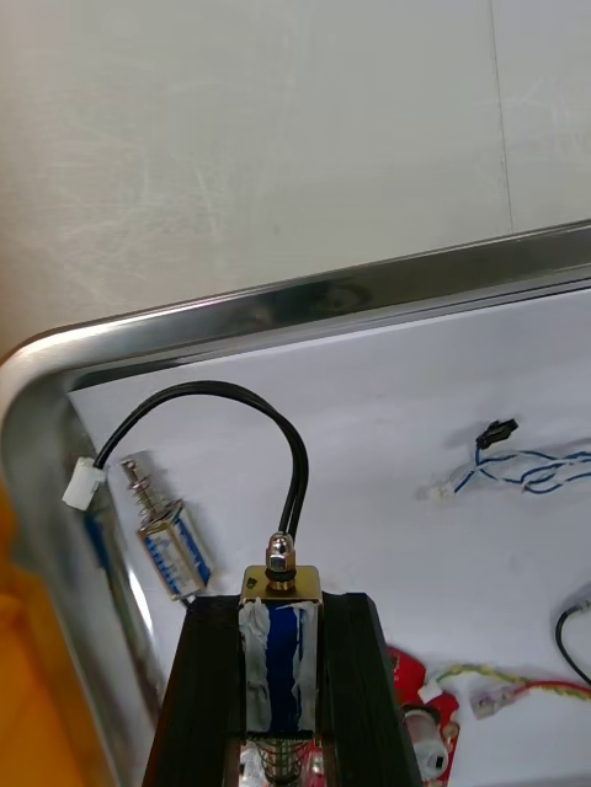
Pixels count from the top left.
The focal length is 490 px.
The real-world length of the white plug near <79, 485> comes to approximately 1.6 centimeters.
The white plug near <79, 485> appears at a camera distance of 15.9 centimeters.
From the metal tray near <321, 303> to the white plug near <79, 485> it is 9.9 centimeters.
